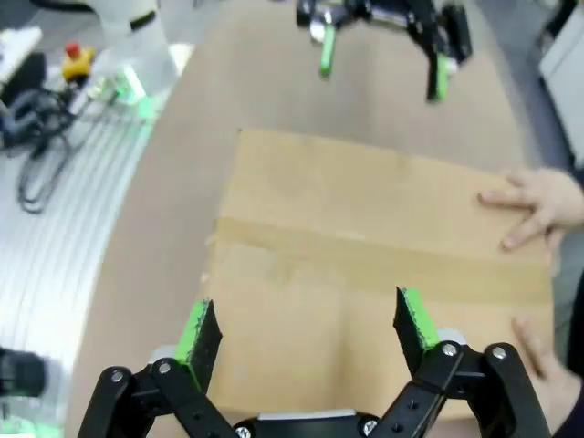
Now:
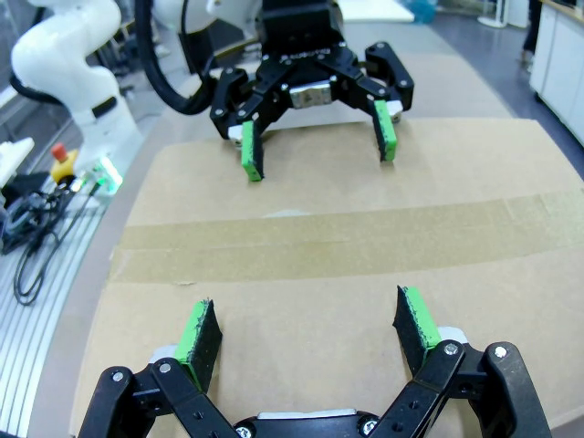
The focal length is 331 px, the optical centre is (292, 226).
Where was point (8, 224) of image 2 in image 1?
[10, 122]
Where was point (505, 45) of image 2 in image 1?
[527, 15]
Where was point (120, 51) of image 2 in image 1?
out of view
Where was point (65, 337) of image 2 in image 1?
[113, 273]
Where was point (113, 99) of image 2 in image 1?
[153, 13]
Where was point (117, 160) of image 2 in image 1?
[141, 72]
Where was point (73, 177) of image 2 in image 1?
[85, 77]
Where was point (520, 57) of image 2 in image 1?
[538, 35]
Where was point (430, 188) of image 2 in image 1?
[451, 236]
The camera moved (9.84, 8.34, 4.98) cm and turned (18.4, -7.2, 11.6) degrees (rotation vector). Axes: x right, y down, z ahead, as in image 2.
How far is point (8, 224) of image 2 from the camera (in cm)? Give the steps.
Same point in image 1: (10, 122)
Lens distortion: too large to triangulate
Depth: about 58.5 cm
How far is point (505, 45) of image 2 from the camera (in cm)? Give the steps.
Same point in image 1: (527, 15)
Lens distortion: too large to triangulate
Depth: about 277.9 cm
